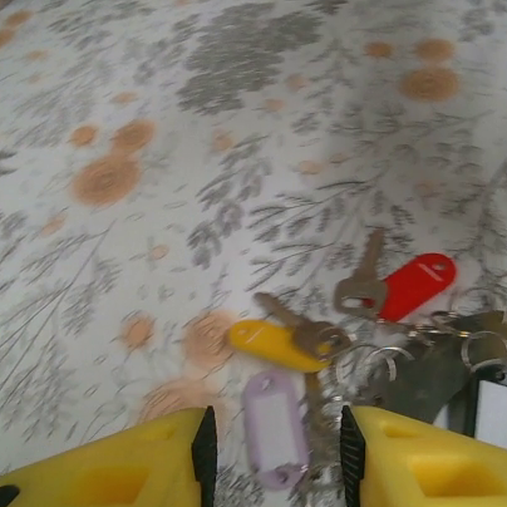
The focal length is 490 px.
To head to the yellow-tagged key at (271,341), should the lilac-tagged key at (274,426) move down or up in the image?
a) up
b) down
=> a
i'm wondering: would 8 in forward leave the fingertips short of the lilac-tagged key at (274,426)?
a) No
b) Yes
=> a
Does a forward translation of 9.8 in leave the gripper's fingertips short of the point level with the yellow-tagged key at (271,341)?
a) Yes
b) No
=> b
